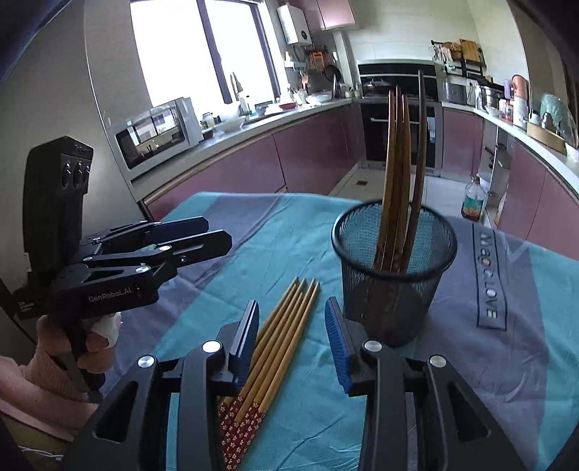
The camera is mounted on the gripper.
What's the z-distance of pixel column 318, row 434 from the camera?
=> approx. 12.5 centimeters
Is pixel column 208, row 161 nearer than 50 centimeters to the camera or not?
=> nope
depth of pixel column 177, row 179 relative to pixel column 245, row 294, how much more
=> approx. 41.6 centimeters
